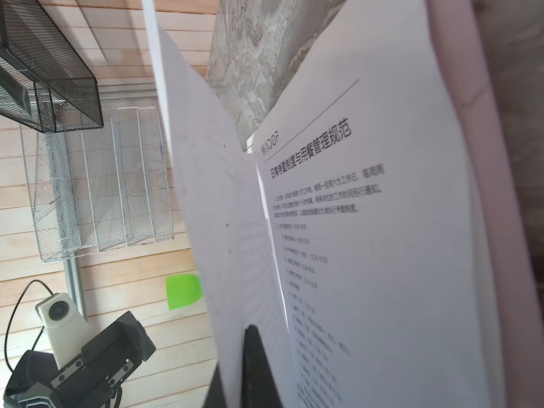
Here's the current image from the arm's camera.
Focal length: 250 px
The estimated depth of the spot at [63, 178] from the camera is fifty-seven centimetres.
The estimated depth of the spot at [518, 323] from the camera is eight centimetres.
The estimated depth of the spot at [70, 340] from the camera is twenty-eight centimetres.
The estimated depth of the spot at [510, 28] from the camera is seven centimetres.
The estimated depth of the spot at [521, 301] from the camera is eight centimetres.
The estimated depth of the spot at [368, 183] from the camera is twelve centimetres.
